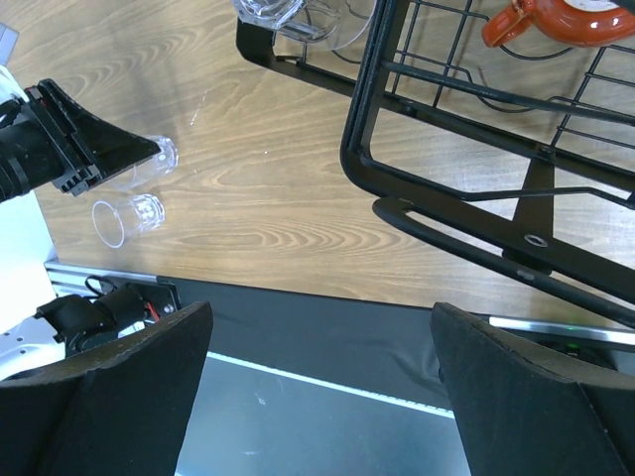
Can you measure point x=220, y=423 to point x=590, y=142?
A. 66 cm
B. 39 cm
A
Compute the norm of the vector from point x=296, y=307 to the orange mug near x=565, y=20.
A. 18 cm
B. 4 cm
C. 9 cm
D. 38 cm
D
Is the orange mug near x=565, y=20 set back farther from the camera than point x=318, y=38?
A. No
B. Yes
A
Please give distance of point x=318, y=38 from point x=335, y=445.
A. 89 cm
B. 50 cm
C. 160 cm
B
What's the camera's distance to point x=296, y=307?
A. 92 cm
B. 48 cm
B
